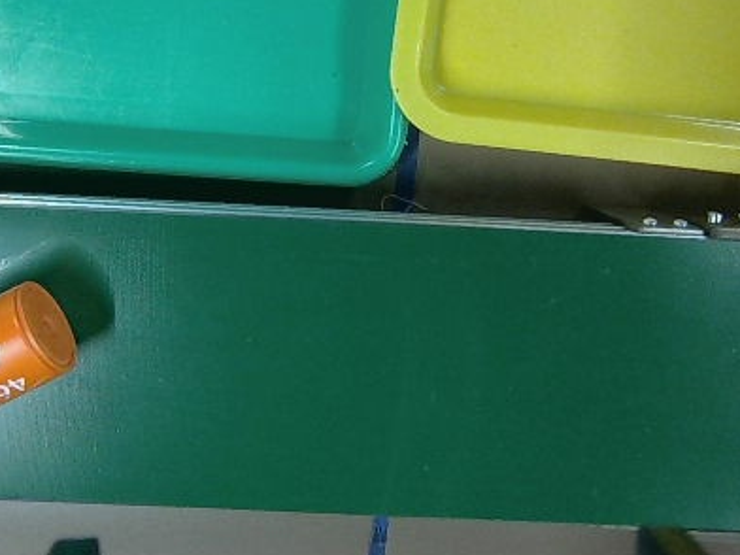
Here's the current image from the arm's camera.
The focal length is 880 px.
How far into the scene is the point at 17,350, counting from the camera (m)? Looking through the camera, the point at 17,350 is about 0.377 m away.
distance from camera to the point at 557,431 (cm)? The camera sees the point at 557,431 at a depth of 44.1 cm.
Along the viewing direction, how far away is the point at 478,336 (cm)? From the lens, the point at 478,336 is about 42.5 cm away.
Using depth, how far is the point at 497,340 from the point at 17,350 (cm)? Between the point at 497,340 and the point at 17,350, the distance is 22.1 cm.
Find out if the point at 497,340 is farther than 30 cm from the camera yes
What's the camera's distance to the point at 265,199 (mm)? Seen from the camera, the point at 265,199 lies at a depth of 469 mm.
